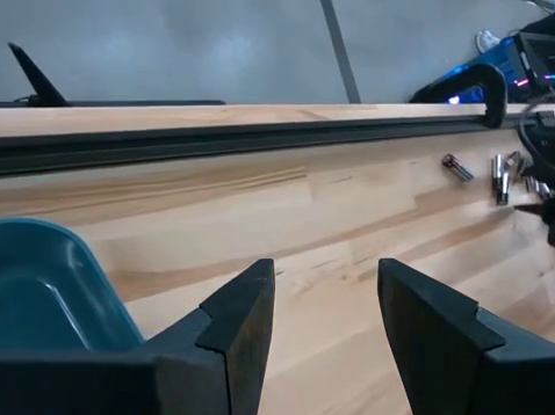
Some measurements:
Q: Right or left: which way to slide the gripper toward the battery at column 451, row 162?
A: Right for the battery at column 451, row 162.
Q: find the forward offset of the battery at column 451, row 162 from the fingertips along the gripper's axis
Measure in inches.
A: 14.8 in more.
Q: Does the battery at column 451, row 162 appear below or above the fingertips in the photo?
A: The battery at column 451, row 162 appears above the fingertips in the photo.
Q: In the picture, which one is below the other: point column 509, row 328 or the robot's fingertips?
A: In the picture, point column 509, row 328 is below the robot's fingertips.
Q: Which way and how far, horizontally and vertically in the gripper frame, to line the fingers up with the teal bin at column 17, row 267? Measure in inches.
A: Go 6.9 in to the left and 2.0 in down.
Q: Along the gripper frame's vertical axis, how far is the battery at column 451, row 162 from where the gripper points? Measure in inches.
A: The up/down offset of the battery at column 451, row 162 from the tool axis, in the gripper's frame, is 1.9 in down.
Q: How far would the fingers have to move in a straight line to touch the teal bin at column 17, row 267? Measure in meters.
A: It's 0.205 m.
